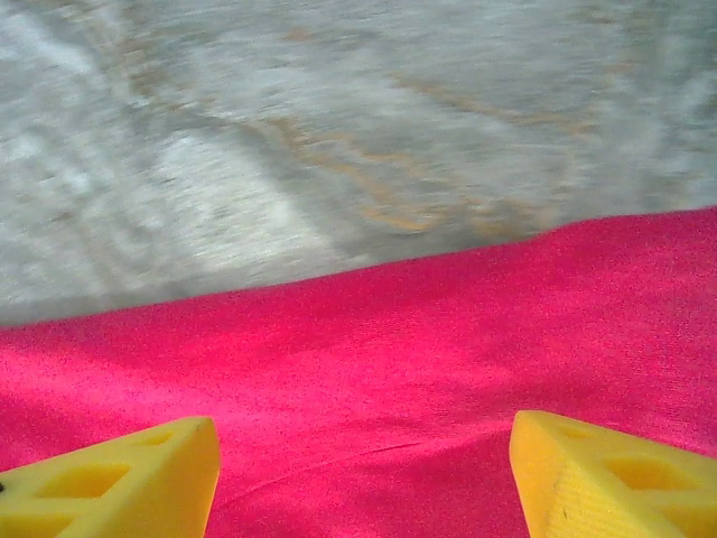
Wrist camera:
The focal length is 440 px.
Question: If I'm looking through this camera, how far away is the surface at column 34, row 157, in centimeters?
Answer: I'd say 21.5cm.

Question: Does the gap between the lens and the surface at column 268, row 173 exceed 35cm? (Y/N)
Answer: N

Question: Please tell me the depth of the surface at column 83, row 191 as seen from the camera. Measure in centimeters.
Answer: Roughly 20.9cm from the viewpoint.

